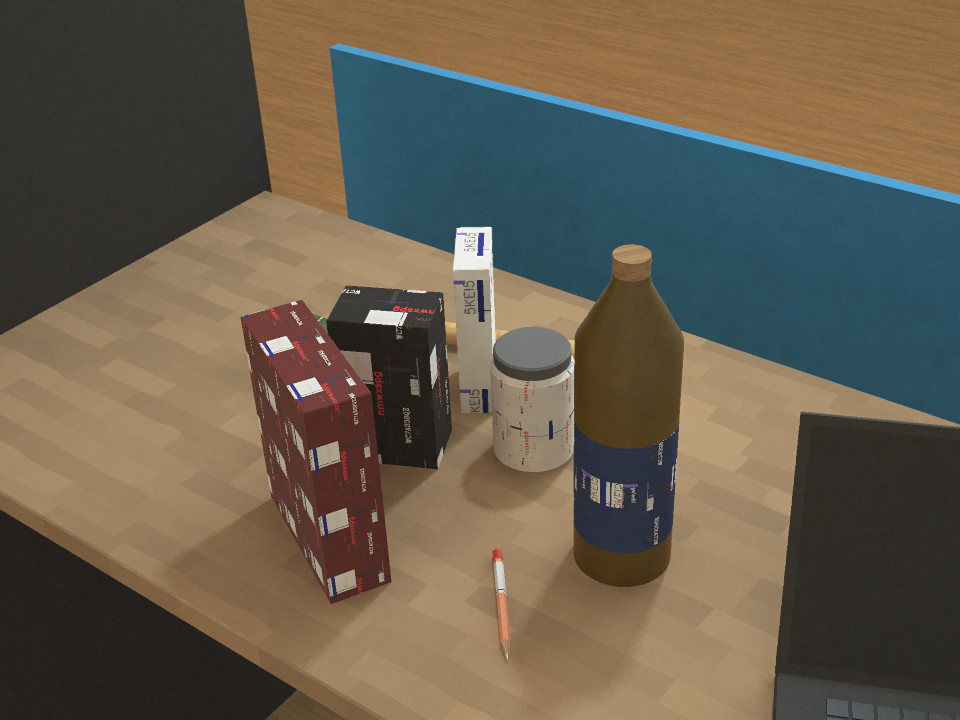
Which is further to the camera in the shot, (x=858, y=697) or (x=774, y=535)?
(x=774, y=535)

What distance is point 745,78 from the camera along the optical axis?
14.764 ft

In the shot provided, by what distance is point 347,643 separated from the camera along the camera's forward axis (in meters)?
1.069

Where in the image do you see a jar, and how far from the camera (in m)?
(532,399), 1.189 m

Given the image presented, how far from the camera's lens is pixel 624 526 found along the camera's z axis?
1.072 metres

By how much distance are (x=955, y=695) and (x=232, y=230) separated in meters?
1.087

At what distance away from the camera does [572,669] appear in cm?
103.6

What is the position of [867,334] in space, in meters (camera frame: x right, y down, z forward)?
(0.464, -0.031, 1.512)

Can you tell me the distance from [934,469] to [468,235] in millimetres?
525

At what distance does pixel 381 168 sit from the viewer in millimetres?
1885

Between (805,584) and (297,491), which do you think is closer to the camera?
(805,584)

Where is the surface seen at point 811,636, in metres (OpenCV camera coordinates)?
(0.263, 0.219, 1.001)

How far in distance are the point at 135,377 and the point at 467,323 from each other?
40.3 centimetres

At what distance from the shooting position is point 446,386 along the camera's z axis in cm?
126.4

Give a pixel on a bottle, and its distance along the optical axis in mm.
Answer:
[626, 427], 1013 mm

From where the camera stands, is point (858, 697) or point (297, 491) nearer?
point (858, 697)

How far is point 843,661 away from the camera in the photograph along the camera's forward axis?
998mm

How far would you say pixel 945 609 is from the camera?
0.978m

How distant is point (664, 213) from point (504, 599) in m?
0.683
